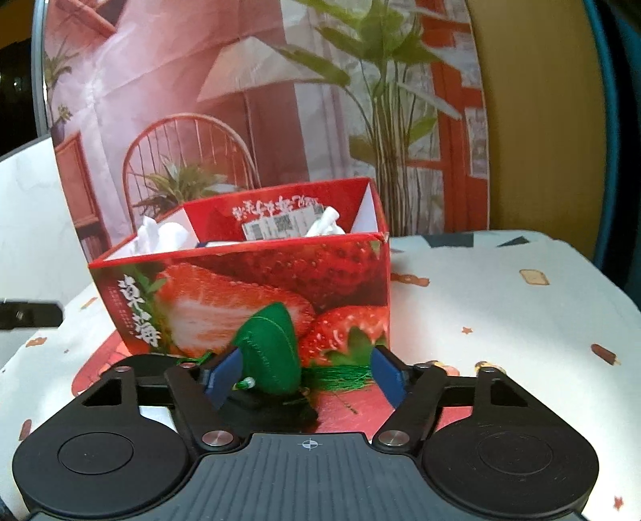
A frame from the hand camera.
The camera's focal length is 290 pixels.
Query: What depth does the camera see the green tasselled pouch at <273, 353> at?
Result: I'd estimate 217 mm.
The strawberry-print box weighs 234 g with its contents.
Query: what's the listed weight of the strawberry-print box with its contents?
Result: 234 g
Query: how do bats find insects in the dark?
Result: Many bats use echolocation, making calls and listening for the echoes.
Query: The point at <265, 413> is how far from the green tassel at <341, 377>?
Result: I'd say 87 mm.
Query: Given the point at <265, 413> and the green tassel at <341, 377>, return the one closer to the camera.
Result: The point at <265, 413> is in front.
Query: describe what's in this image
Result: A black gripper faces a small green pouch with a tassel and an open red strawberry-print box on a white patterned cloth, with a picture of a chair and plants behind.
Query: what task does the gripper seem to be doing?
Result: Handling the small green pouch
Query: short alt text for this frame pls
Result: Gripper near green pouch and strawberry box
